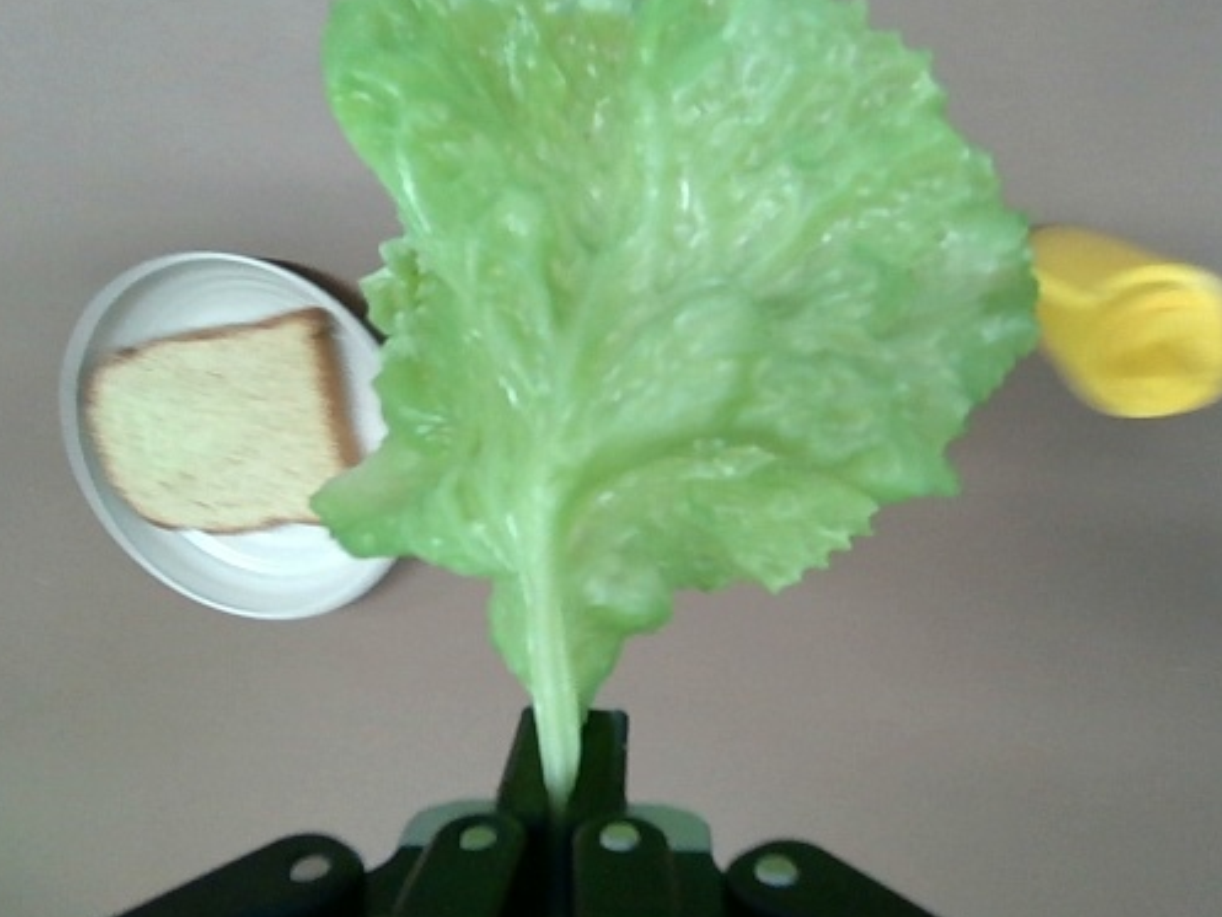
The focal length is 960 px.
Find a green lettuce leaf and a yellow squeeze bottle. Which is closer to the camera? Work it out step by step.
Green lettuce leaf: pixel (701, 293), depth: about 14.7 cm
Yellow squeeze bottle: pixel (1144, 333), depth: about 27.6 cm
Compare the depths: 14.7 < 27.6
Closer: green lettuce leaf
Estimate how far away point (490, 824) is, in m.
0.12
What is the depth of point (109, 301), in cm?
48.0
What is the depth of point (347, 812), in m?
0.58
